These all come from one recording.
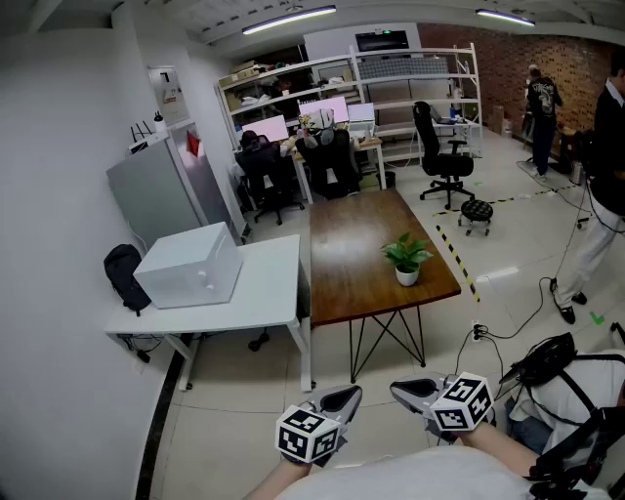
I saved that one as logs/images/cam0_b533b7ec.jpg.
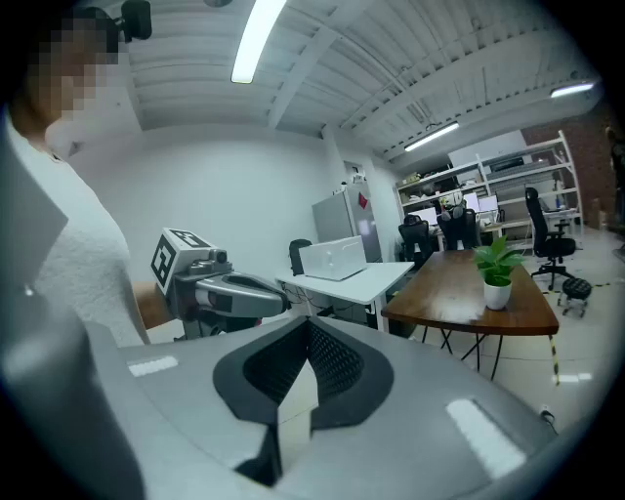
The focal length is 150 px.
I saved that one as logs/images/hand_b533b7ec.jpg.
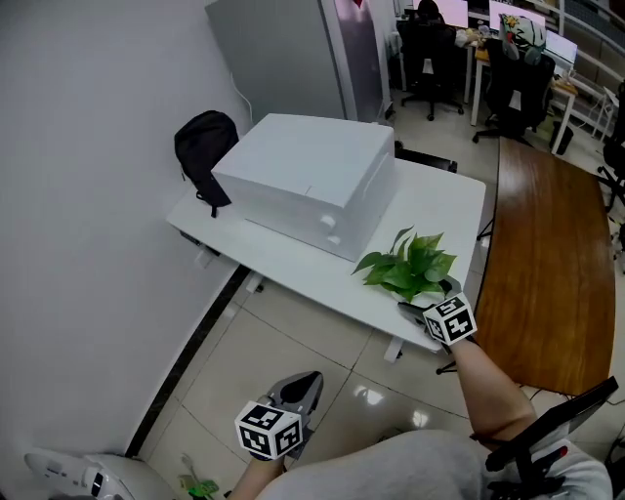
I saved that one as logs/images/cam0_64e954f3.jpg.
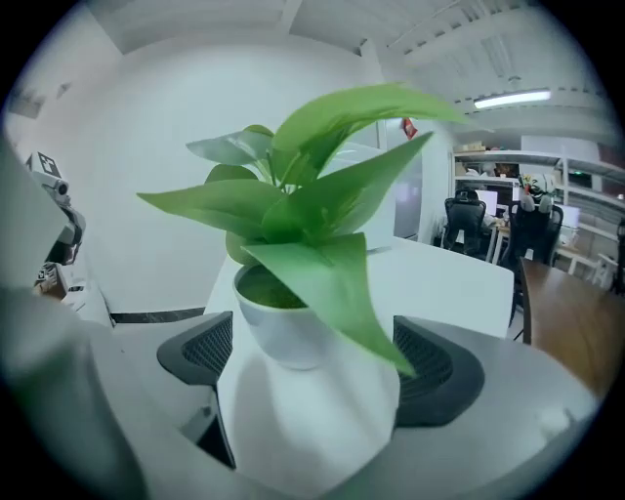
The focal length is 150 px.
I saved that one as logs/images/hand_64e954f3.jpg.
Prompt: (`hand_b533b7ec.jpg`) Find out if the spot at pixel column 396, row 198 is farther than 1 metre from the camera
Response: yep

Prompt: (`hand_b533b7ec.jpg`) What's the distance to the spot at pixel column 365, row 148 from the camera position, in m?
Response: That's 2.53 metres.

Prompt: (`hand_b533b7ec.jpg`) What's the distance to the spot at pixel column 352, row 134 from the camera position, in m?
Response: 2.36 metres.

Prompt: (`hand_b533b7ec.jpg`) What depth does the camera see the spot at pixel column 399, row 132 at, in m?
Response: Roughly 2.43 metres.

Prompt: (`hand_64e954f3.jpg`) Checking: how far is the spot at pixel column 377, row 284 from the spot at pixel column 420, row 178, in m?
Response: It comes to 1.07 metres.

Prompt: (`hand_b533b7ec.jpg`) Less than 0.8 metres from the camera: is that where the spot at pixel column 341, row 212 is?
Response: nope

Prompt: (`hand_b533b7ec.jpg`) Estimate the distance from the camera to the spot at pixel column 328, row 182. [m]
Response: Around 2.18 metres.

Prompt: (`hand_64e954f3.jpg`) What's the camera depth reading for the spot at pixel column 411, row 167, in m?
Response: I'd say 0.76 metres.

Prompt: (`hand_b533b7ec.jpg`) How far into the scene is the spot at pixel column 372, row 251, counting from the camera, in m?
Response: About 1.64 metres.

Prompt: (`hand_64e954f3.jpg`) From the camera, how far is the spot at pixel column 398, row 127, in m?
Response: I'd estimate 0.62 metres.

